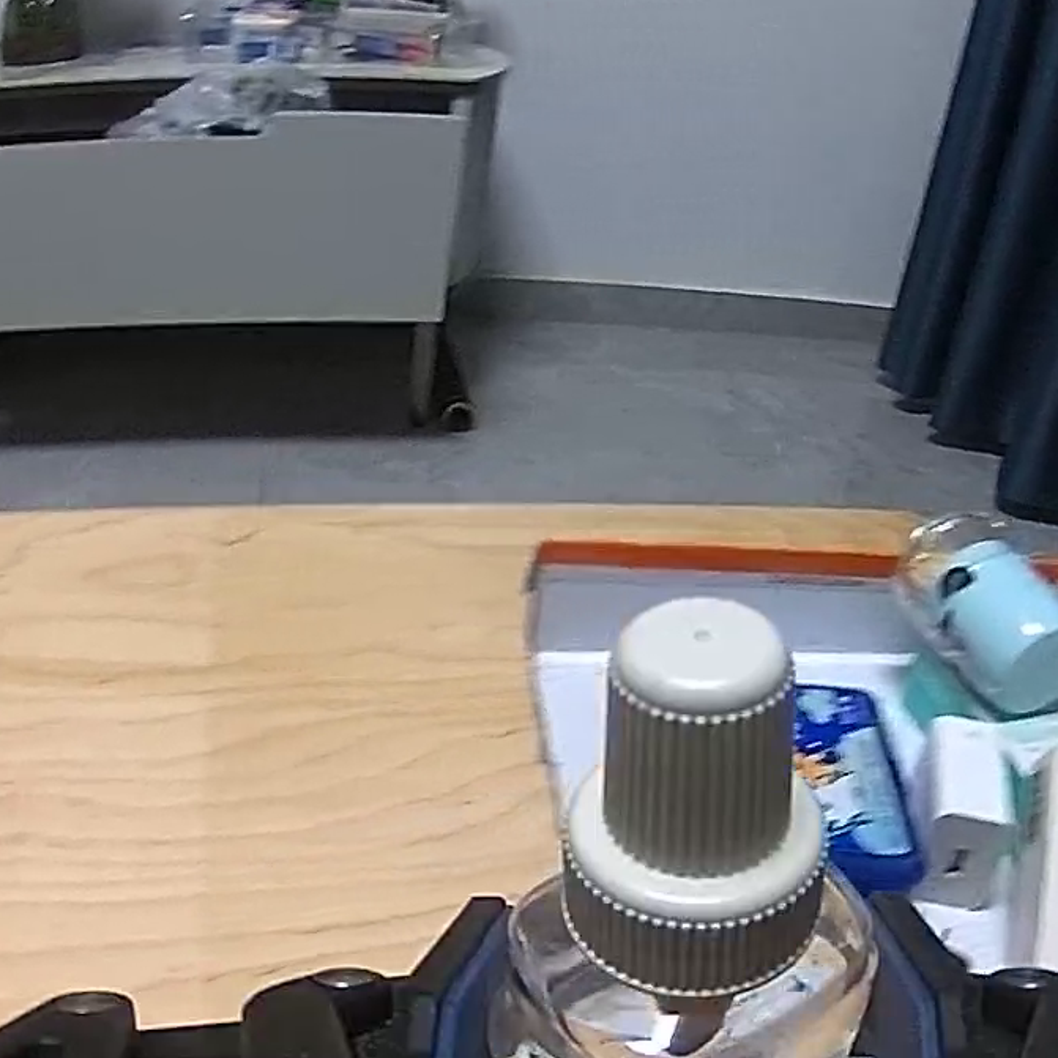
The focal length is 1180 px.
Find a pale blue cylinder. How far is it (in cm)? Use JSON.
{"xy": [995, 629], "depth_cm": 40.0}
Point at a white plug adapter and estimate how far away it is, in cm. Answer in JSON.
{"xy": [972, 827], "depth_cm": 35.6}
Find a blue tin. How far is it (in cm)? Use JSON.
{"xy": [861, 787], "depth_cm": 36.6}
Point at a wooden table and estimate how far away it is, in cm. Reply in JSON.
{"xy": [63, 748], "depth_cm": 36.1}
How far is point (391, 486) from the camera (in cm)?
129.2
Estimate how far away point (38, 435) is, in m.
1.245
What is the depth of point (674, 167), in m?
1.647
